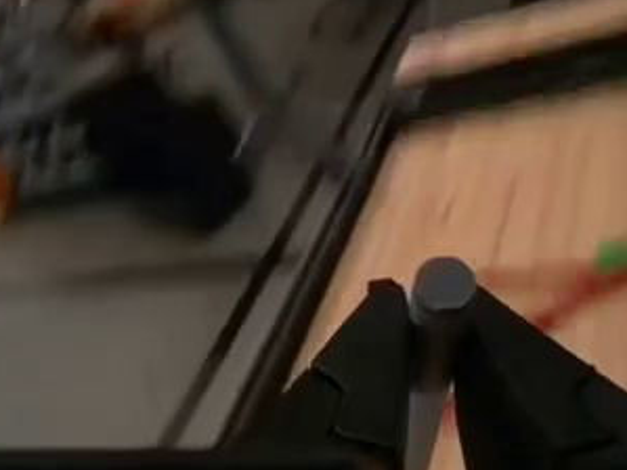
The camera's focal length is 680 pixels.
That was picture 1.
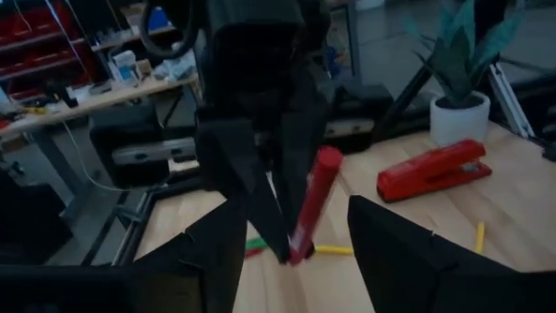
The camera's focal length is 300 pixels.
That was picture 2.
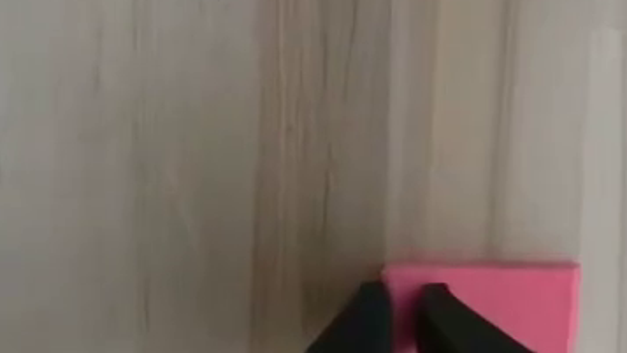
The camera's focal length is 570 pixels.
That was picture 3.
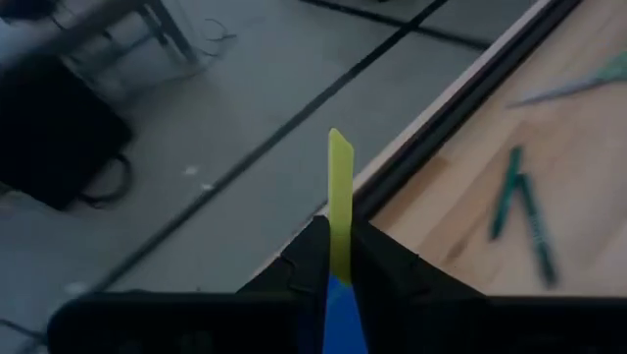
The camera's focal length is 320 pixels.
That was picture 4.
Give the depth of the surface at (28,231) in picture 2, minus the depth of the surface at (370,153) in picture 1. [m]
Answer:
1.25 meters
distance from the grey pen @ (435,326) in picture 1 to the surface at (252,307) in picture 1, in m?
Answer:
1.98 meters
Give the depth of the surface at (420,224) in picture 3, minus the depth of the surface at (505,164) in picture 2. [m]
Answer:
-0.39 meters
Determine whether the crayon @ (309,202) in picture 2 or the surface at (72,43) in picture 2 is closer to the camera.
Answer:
the crayon @ (309,202) in picture 2
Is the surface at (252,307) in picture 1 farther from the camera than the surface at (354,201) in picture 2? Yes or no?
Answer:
yes
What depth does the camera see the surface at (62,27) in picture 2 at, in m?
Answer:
3.66 meters
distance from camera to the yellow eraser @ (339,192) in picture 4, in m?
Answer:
0.10 meters
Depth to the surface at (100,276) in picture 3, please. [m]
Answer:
0.09 meters
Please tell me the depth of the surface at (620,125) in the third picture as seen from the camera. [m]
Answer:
0.11 meters
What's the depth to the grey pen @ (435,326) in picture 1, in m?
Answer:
0.09 meters
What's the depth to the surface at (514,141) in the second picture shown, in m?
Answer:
0.54 meters
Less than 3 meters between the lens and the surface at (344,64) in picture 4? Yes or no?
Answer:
yes
